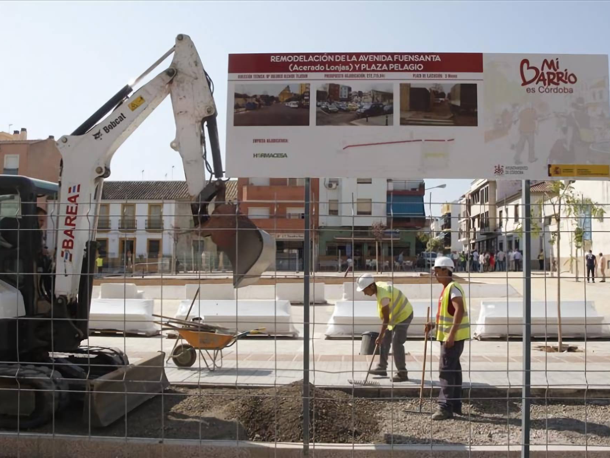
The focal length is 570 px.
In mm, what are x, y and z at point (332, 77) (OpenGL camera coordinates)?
(207, 1158, -4386)

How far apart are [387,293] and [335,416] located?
88.9 inches

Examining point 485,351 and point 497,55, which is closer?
point 497,55

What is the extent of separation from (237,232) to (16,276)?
246 cm

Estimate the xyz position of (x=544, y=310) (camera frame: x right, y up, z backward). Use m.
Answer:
(5.14, -1.74, -12.26)

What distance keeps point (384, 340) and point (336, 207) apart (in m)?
3.11

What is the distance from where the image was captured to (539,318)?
39.0 ft

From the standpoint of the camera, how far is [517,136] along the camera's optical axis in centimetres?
436

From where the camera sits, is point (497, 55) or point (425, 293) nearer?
point (497, 55)

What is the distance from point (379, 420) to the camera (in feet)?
19.0

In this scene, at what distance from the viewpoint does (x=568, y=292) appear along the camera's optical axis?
1732 cm

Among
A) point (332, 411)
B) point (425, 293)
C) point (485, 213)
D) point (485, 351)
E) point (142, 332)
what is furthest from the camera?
point (425, 293)

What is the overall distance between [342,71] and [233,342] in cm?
469

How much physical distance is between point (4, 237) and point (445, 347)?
462 cm

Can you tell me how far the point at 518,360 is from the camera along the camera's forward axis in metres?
8.93

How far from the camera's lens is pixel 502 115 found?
4.37 meters

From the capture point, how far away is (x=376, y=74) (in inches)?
172

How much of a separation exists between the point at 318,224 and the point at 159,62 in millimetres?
2412

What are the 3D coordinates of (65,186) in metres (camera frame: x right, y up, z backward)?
(-2.36, 0.42, -5.64)

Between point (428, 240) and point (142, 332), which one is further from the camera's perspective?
point (142, 332)

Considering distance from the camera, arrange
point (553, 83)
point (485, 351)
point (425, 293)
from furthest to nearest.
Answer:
1. point (425, 293)
2. point (485, 351)
3. point (553, 83)

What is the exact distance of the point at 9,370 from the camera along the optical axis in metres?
5.42

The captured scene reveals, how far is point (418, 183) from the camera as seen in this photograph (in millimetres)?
4578
